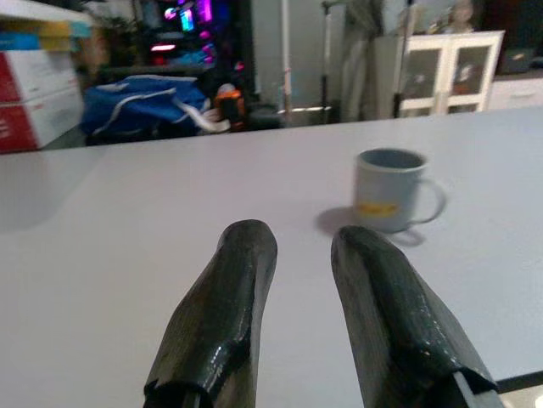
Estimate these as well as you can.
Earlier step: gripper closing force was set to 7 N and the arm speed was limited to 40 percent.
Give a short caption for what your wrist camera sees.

Gripper facing a mug on a white table

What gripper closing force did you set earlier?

7 N

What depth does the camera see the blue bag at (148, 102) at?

Approximately 84.4 cm.

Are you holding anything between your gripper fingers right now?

No, there is nothing between my fingers.

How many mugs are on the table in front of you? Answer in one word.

One

